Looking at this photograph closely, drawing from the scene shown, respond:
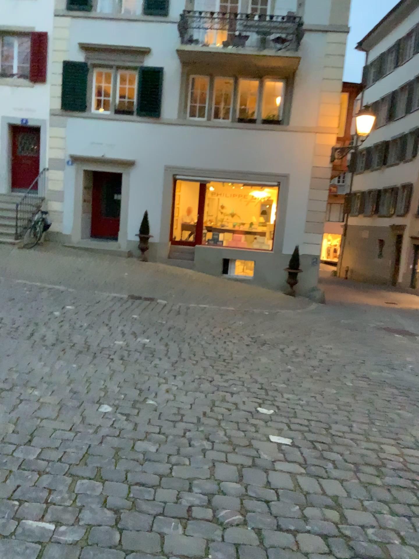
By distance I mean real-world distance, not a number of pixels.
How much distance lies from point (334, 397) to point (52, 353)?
2585mm

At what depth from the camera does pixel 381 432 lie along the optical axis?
3605mm

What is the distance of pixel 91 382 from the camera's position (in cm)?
366

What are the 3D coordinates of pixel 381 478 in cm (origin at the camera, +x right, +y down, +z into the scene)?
(105, 124, 282)

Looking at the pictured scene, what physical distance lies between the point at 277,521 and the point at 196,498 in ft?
1.32

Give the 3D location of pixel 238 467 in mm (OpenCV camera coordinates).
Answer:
(167, 1110, 2666)

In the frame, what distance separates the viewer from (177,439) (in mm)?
2906

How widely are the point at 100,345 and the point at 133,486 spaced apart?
2.56m

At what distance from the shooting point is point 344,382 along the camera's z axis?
480cm

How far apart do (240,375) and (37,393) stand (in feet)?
6.44

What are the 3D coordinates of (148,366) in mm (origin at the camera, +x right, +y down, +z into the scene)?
(-560, 869, 4328)

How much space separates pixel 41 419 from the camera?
2.87m

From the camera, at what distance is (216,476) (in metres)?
2.53

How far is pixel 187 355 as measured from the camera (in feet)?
16.1

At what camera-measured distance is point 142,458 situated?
2.59 m

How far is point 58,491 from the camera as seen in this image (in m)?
2.18
